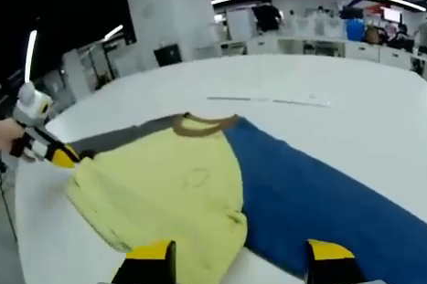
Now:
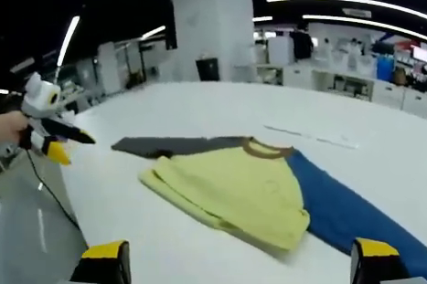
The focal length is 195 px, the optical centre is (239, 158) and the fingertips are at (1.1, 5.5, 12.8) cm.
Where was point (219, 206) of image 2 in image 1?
[121, 219]
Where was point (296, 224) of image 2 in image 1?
[221, 242]
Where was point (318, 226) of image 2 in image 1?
[266, 237]
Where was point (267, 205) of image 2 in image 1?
[182, 210]
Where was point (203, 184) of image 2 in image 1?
[112, 187]
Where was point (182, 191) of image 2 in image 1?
[93, 202]
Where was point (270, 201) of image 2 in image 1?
[191, 201]
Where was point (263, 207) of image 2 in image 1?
[175, 214]
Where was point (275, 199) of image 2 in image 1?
[200, 197]
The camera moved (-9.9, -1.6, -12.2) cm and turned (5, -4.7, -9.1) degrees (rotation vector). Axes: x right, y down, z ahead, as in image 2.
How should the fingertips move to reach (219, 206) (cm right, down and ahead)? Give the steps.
Same point in image 1: (121, 219)
Lens distortion: too large to triangulate
Estimated depth ≈ 31.8 cm
Right of the camera ≈ -3.3 cm
Down from the camera ≈ 8.1 cm
Offset = (right, down, depth) - fingertips = (-3.3, 8.1, 31.8) - (1.1, 5.5, 12.8) = (-4.4, 2.6, 19.0) cm
Would the fingertips close on that exact spot? no
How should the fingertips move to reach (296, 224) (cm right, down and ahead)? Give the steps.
Same point in image 1: (221, 242)
Lens distortion: too large to triangulate
Estimated depth ≈ 26.0 cm
Right of the camera ≈ 8.2 cm
Down from the camera ≈ 9.5 cm
Offset = (right, down, depth) - fingertips = (8.2, 9.5, 26.0) - (1.1, 5.5, 12.8) = (7.1, 4.0, 13.2) cm
Would the fingertips close on that exact spot? no
